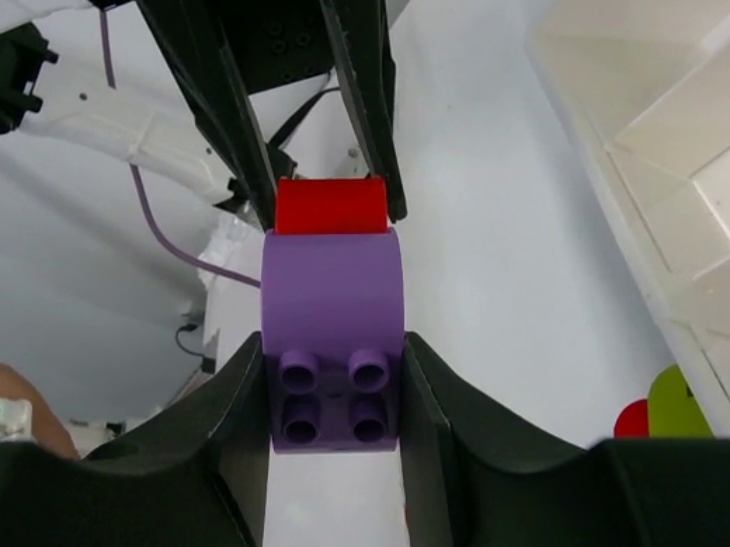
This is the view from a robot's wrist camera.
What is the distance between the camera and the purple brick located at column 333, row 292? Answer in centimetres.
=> Approximately 12.1 cm.
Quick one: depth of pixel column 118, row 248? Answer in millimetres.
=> Pixel column 118, row 248 sits about 1274 mm away.
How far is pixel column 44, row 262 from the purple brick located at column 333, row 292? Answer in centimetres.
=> 137.6 cm or so.
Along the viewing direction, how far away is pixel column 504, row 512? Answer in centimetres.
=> Pixel column 504, row 512 sits about 5.4 cm away.
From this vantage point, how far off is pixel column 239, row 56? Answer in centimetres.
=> Approximately 20.5 cm.
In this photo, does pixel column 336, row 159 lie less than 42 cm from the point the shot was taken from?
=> No.
